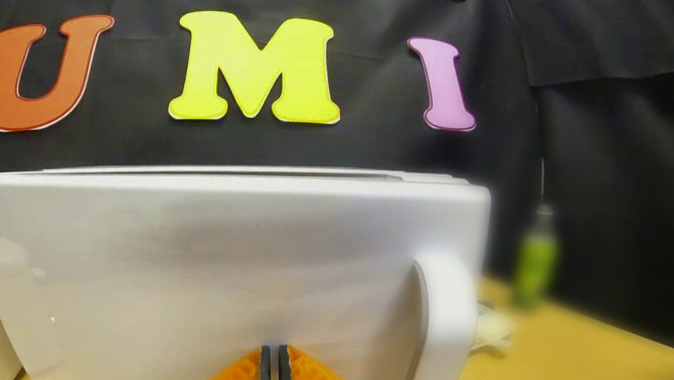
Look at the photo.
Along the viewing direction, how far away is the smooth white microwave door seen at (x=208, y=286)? 4.7 inches
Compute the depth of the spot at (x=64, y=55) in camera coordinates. 16.3 inches
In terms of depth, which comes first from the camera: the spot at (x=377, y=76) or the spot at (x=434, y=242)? the spot at (x=434, y=242)
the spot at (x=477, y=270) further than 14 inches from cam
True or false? false
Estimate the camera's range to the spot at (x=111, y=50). 18.4 inches
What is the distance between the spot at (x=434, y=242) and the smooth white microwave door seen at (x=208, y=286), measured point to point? 3.9 inches
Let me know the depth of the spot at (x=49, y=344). 4.2 inches
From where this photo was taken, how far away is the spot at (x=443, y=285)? 4.9 inches
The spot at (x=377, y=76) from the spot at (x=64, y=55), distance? 26.8 inches
